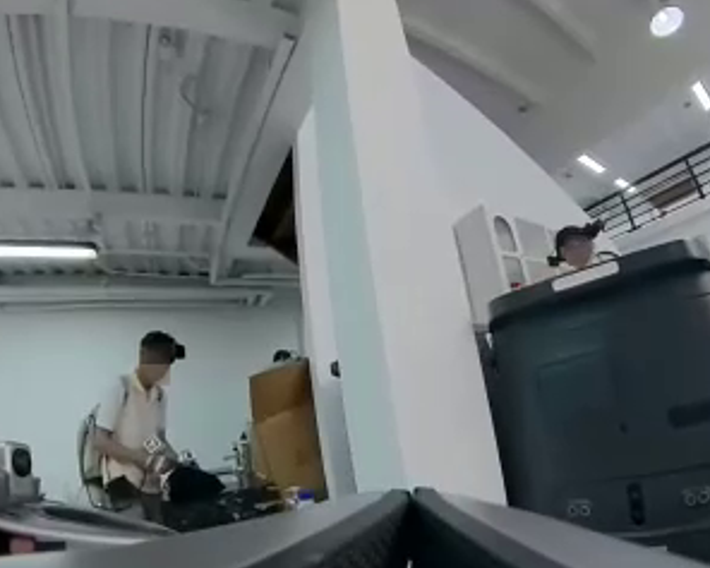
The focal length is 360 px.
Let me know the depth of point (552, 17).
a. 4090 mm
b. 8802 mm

a. 4090 mm

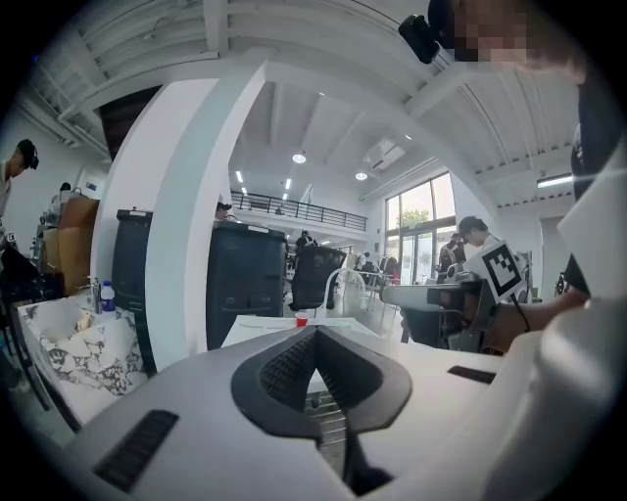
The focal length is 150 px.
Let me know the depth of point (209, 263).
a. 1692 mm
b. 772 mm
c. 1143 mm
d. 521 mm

b. 772 mm

